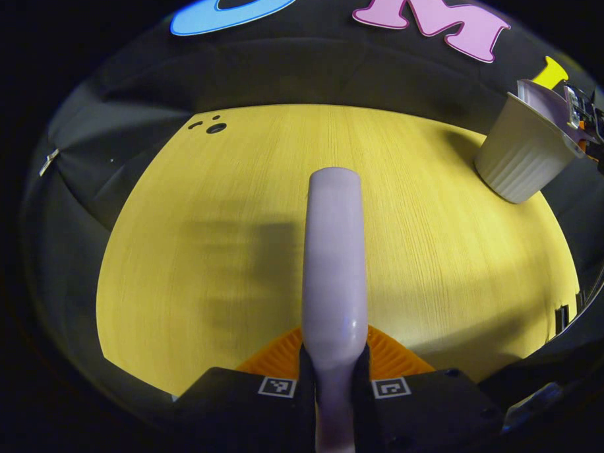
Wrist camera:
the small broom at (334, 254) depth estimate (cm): 12
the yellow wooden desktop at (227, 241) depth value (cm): 28
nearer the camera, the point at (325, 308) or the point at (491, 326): point at (325, 308)
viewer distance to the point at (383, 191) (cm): 32
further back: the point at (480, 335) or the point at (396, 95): point at (396, 95)
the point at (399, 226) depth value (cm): 28
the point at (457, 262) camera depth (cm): 24
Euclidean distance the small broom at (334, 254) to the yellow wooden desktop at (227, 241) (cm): 21
